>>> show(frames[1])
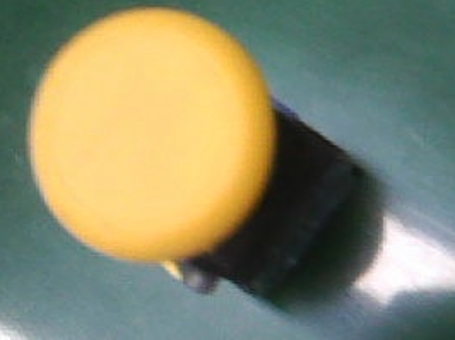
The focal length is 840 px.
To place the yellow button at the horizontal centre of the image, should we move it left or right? Right.
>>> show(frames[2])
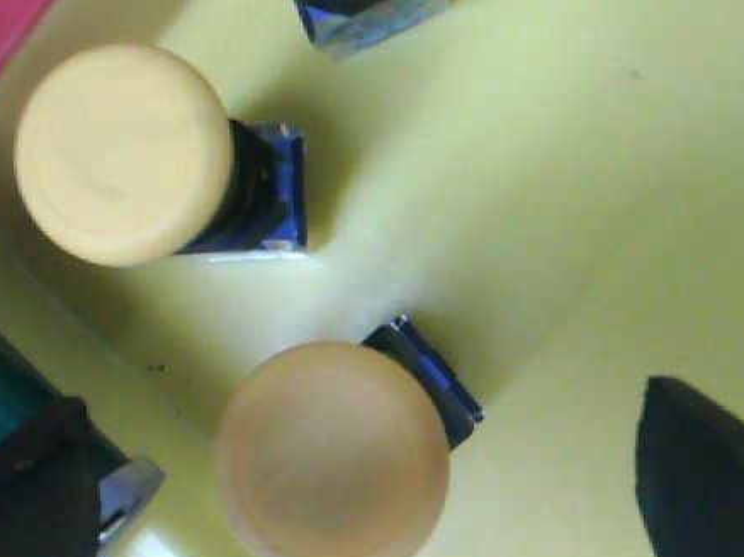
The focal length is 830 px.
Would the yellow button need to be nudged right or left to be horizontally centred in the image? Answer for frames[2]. Right.
